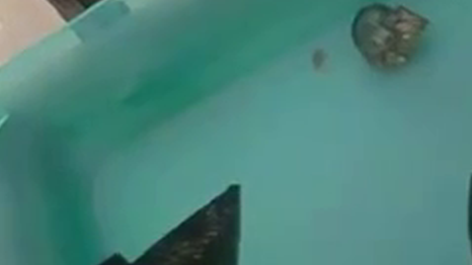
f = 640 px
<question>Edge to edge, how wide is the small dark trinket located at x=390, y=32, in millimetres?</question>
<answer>22 millimetres</answer>
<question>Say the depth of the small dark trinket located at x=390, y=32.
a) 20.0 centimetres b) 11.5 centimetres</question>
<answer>a</answer>
